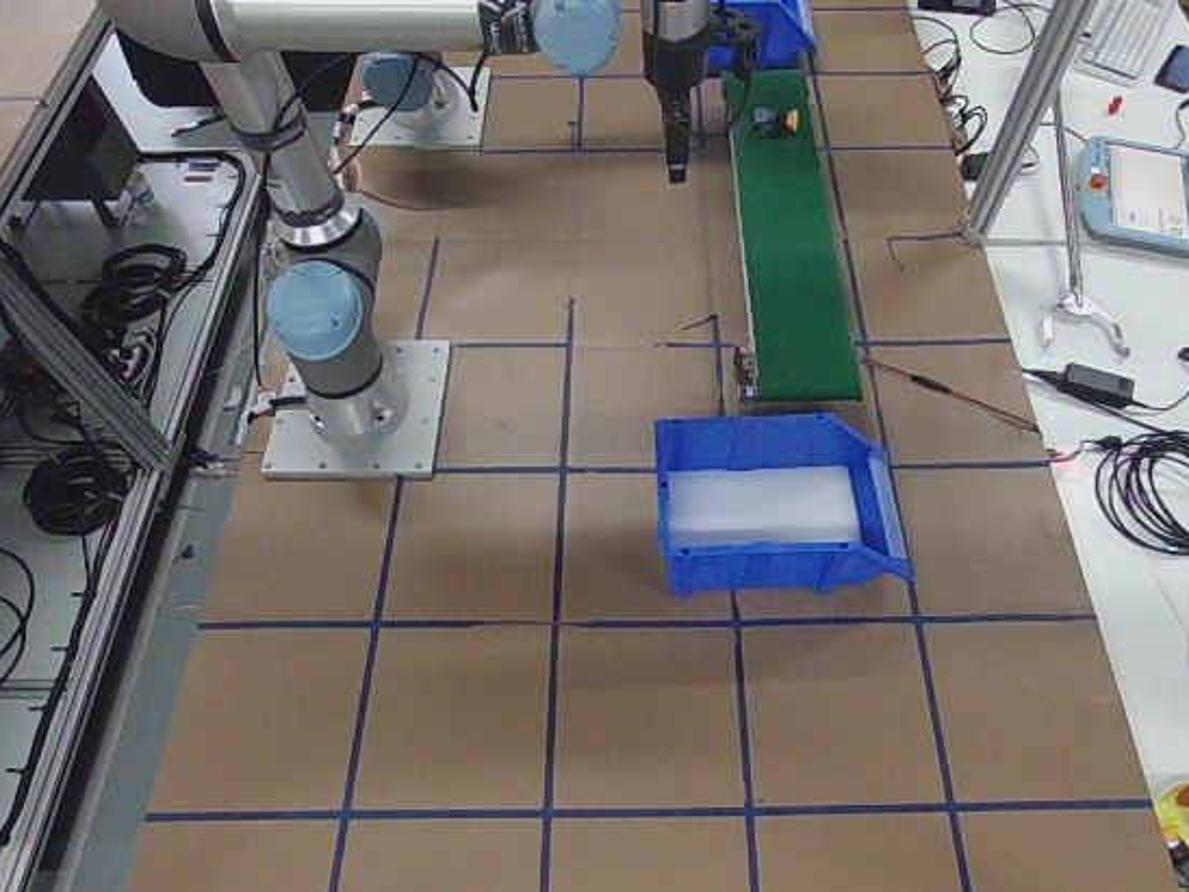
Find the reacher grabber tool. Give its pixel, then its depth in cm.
(1075, 302), 142.5 cm
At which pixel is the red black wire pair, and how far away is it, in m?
(925, 383), 1.254 m
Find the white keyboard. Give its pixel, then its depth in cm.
(1122, 46), 177.0 cm
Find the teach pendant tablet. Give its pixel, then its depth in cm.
(1146, 196), 153.3 cm
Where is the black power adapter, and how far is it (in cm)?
(1111, 387), 131.5 cm
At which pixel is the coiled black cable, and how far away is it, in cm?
(1177, 493), 123.8 cm
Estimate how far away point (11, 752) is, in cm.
163.1
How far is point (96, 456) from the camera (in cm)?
195.2
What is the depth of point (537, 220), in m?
1.446
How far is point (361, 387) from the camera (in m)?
1.123
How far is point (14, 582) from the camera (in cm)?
182.4
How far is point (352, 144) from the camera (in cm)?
151.3
